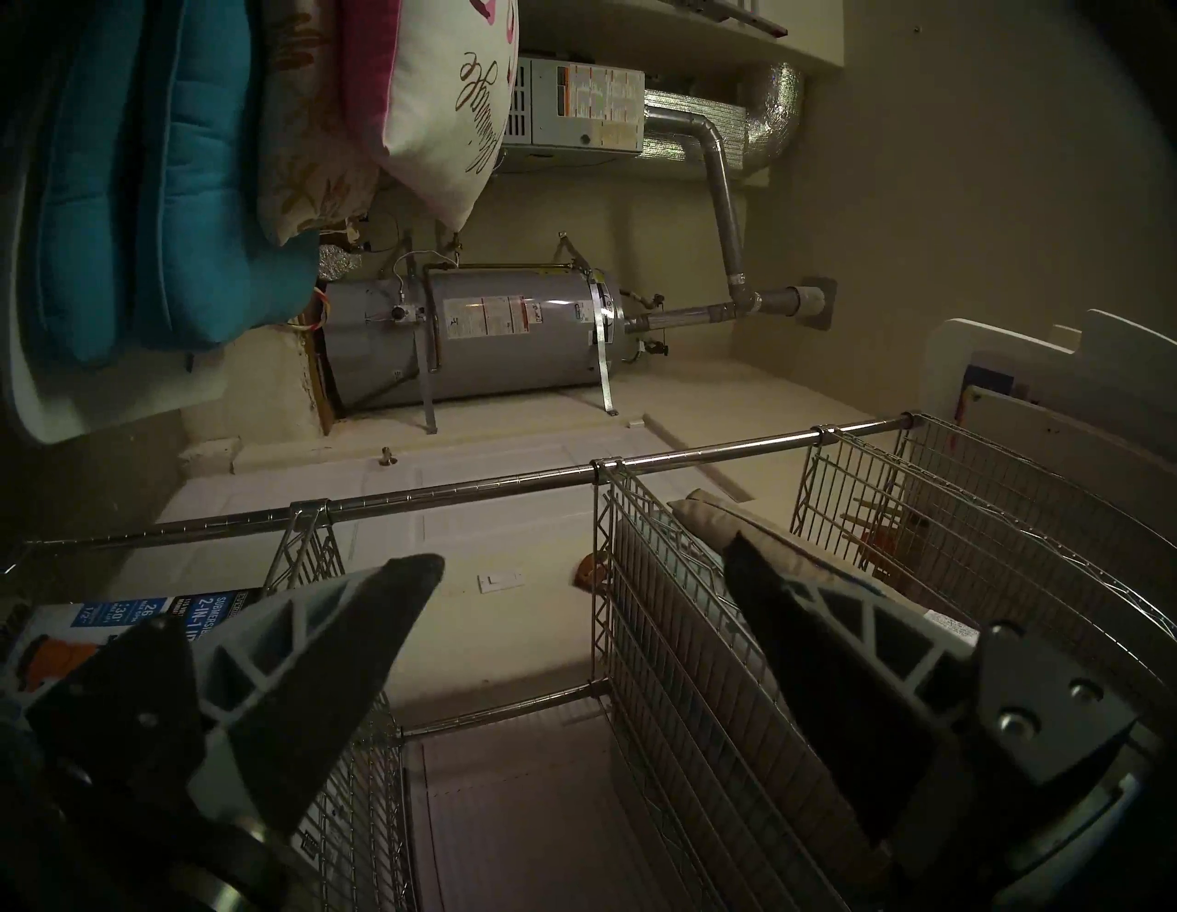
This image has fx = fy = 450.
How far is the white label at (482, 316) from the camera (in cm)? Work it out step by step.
True size ≈ 37.9 cm
Edge pixels: (445, 319), (528, 314)
Apparent size = sqrt((528 - 445)^2 + (319 - 314)^2) = 83 px
Depth = focal length * true size / apparent size = 450 * 37.9 / 83 = 205.5 cm
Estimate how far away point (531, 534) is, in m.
1.288
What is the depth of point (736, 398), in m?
2.367
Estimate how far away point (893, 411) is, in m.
2.043
